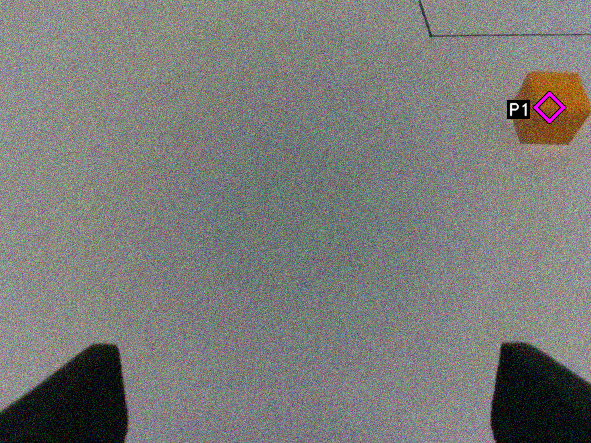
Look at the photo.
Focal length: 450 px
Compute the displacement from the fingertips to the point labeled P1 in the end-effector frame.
right: 20.0 cm, up: 1.0 cm, forward: 28.2 cm
